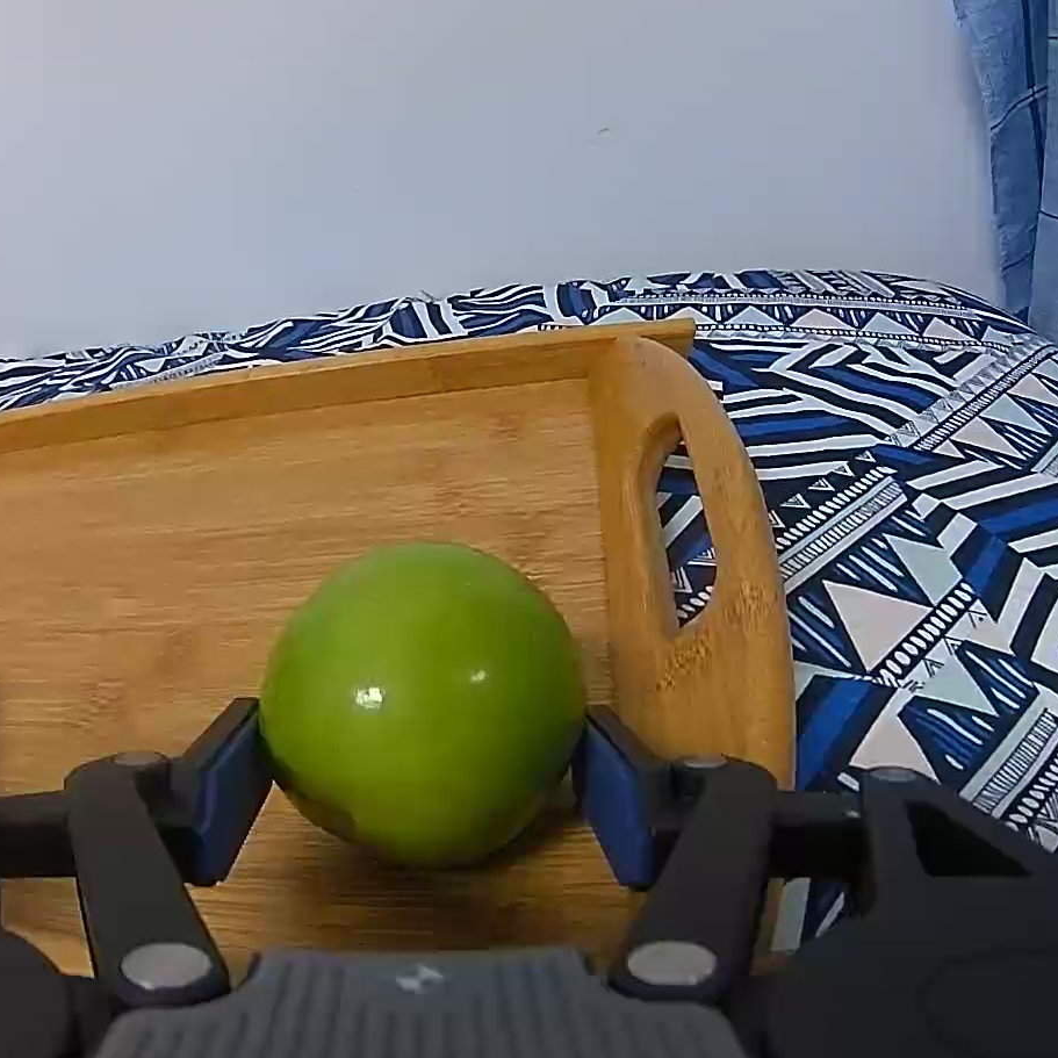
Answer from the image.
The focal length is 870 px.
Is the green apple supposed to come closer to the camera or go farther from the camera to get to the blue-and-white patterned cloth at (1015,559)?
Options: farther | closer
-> farther
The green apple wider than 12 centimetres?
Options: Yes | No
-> No
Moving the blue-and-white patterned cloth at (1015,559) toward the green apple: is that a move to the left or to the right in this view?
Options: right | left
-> left
